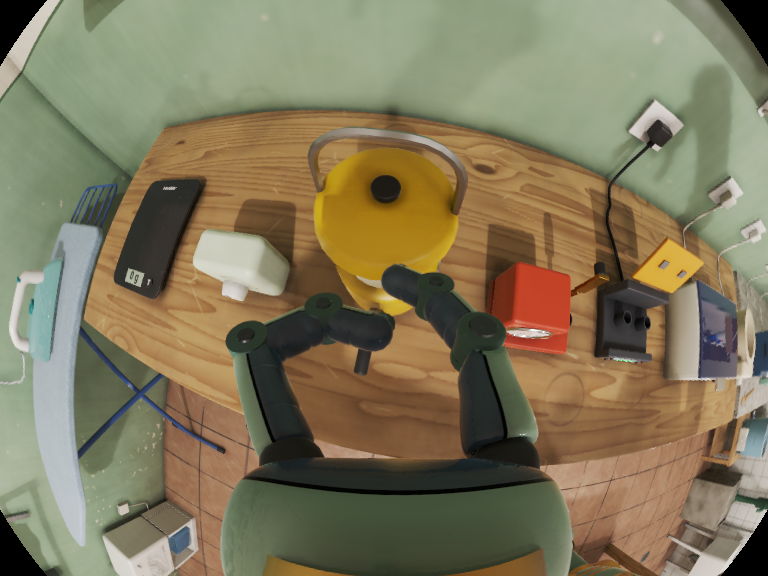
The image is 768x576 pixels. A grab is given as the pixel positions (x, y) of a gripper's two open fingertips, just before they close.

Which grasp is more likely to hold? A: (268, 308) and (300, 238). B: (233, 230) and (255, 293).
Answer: B

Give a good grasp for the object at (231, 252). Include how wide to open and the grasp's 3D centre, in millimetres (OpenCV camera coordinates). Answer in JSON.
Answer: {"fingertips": [[229, 293], [249, 230]], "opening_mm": 77, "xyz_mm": [-164, -31, 272]}

